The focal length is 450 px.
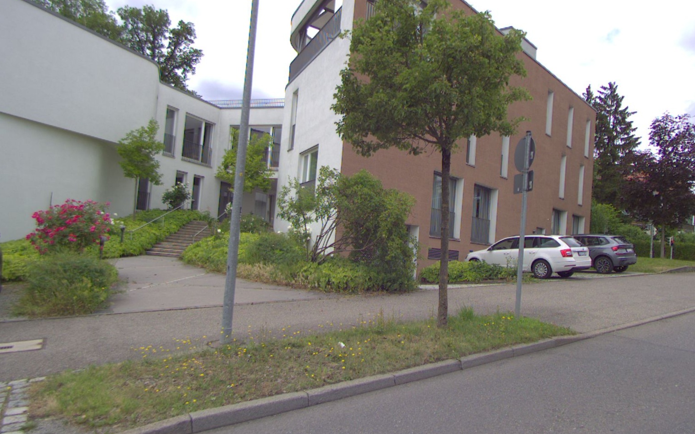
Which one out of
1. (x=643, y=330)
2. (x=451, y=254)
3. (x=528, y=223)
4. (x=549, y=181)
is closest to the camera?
(x=643, y=330)

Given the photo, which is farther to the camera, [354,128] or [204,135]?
[204,135]

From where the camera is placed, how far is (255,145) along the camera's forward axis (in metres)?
21.5

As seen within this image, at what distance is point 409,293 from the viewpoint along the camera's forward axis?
1027 cm

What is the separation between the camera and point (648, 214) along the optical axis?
24.1 metres

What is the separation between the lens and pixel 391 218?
10486 millimetres

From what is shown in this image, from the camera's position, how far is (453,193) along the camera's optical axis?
64.8 feet

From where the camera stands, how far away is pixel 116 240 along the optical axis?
15.8 meters

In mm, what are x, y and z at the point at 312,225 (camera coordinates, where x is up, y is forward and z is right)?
(-290, 16211, -1262)

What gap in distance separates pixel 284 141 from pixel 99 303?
1363 cm

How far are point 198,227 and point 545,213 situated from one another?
1898cm

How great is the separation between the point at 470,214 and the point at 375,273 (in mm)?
11494

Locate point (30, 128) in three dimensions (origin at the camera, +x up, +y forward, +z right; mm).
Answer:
(3164, 17029, -11802)

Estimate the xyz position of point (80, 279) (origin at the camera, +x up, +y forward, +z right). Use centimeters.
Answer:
(-102, 773, -456)

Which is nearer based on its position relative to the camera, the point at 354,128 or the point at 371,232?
the point at 354,128

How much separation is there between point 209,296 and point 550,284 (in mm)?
9237

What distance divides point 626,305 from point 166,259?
43.3 ft

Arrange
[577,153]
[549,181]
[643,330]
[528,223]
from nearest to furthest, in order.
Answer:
[643,330] → [528,223] → [549,181] → [577,153]

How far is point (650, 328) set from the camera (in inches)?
292

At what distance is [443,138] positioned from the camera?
5950 mm

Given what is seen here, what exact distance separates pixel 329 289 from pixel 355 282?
609 mm

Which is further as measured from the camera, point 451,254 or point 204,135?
point 204,135

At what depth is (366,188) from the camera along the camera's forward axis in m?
10.8
